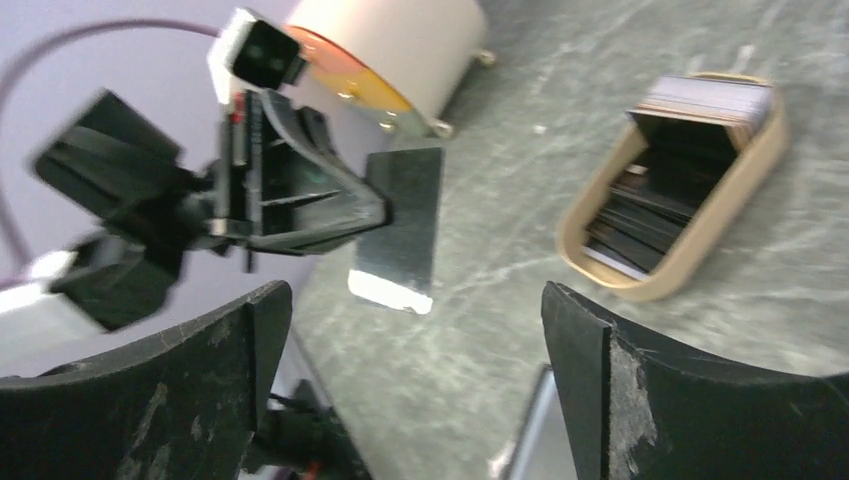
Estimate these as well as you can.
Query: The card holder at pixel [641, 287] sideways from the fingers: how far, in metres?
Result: 0.163 m right
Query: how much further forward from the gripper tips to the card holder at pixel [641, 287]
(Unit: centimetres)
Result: Around 10.1 cm
